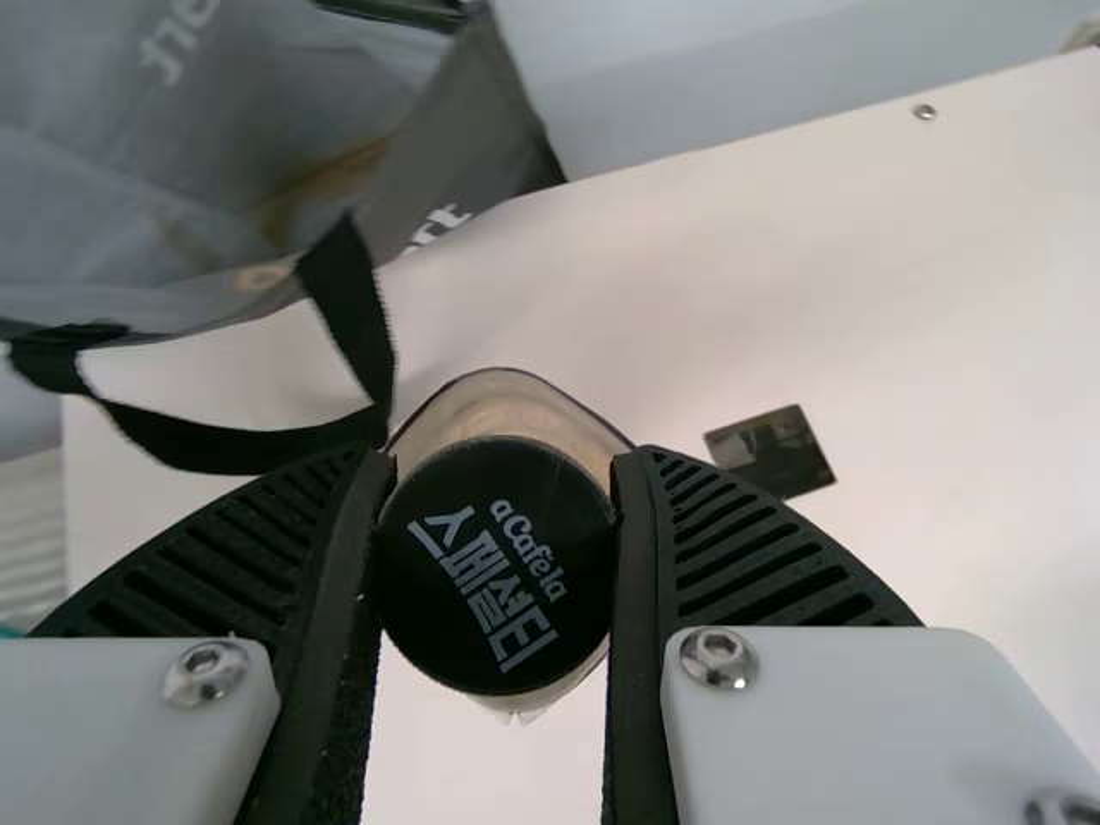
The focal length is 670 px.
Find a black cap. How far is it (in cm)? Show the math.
Pixel: (494, 540)
Edges: (495, 437), (495, 695)
Apparent size = 695 - 437 = 258 px
Real size ≈ 3.9 cm
Distance from the camera = focal length · real size / apparent size = 670 · 3.9 / 258 = 10.1 cm
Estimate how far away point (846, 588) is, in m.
0.084
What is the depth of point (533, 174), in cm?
46.1
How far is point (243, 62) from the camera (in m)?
0.461
